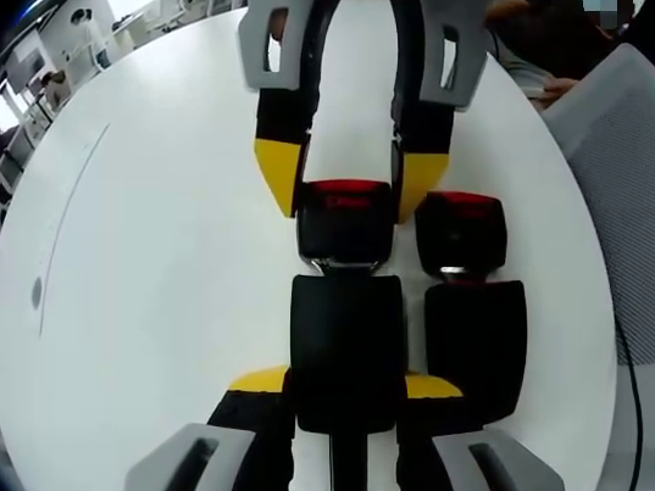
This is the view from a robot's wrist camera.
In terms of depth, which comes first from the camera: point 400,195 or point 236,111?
Point 400,195, it seems.

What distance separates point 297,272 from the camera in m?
Maybe 0.148 m.

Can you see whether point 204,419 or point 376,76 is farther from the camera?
It's point 376,76.

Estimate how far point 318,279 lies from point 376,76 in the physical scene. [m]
Estimated: 0.218 m.

